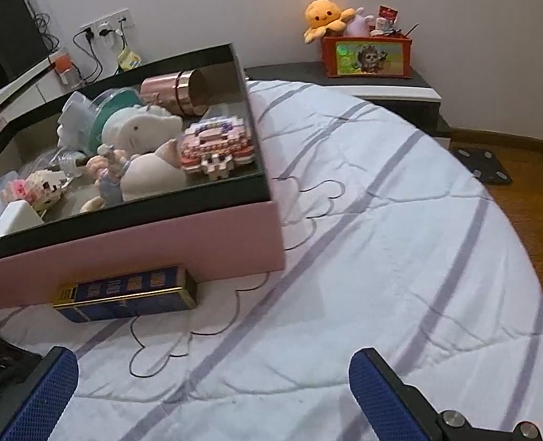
1. How far away does the point at (158, 361) sit from the point where this was shot? [inches] Just the number.
5.2
2. distance from camera to the point at (165, 153)? [inches] Just the number.
7.0
3. What's the depth to the point at (399, 119)? [inches] Just the number.
10.2
4. How far does the camera sit from the point at (467, 274)? [inches] Just the number.
5.7
